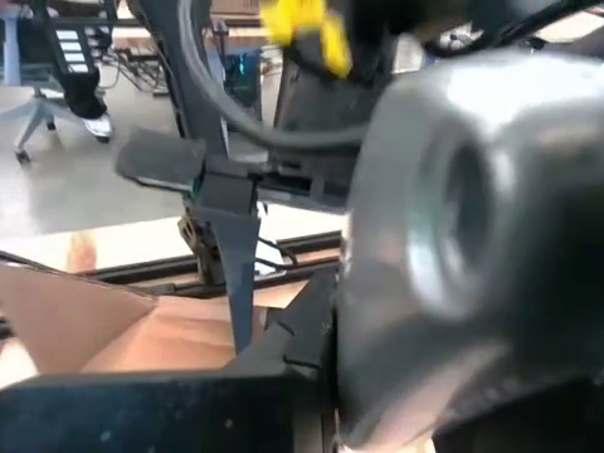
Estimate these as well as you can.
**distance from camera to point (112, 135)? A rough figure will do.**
242 centimetres

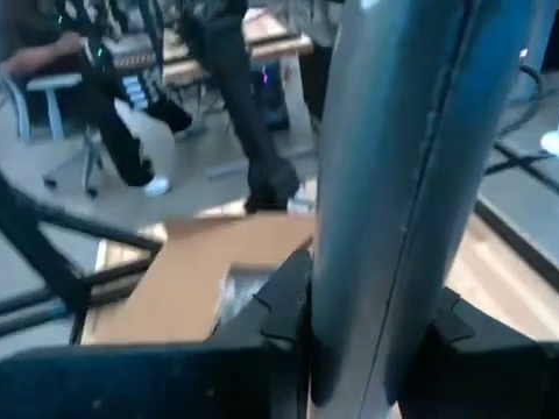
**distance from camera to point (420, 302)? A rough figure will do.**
6 centimetres

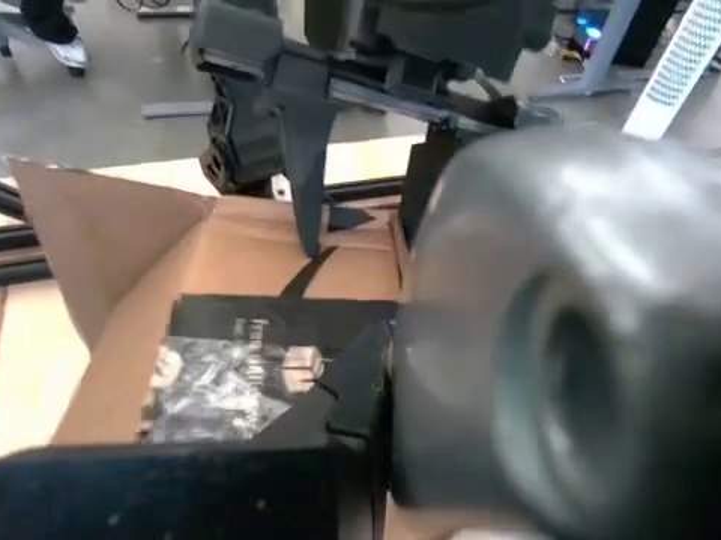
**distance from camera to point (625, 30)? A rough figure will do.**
239 centimetres

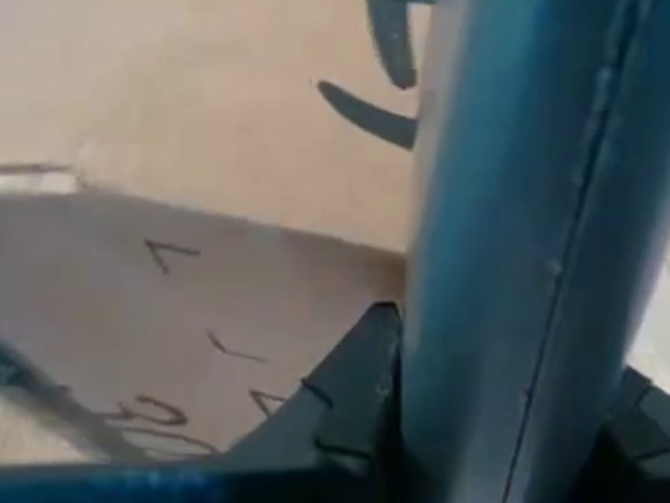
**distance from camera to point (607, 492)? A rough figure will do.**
6 centimetres

